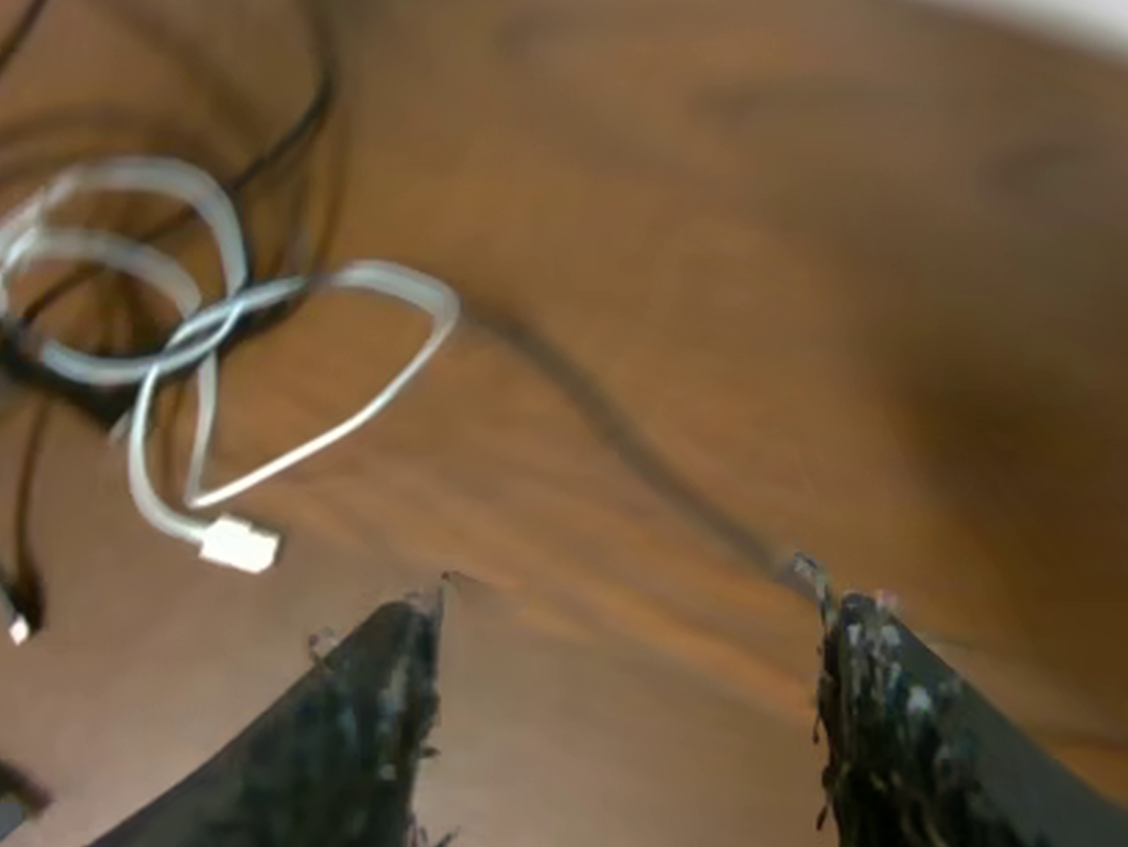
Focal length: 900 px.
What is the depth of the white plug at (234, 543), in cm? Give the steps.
Physical size ≈ 2.9 cm
Opposite edges: (206, 534), (274, 556)
Size in pixels = √((274 − 206)² + (556 − 534)²) = 71 px
Distance = focal length × physical size / size in pixels = 900 × 2.9 / 71 = 36.8 cm
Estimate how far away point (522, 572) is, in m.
0.34
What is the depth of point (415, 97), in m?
0.41
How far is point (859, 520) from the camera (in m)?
0.34
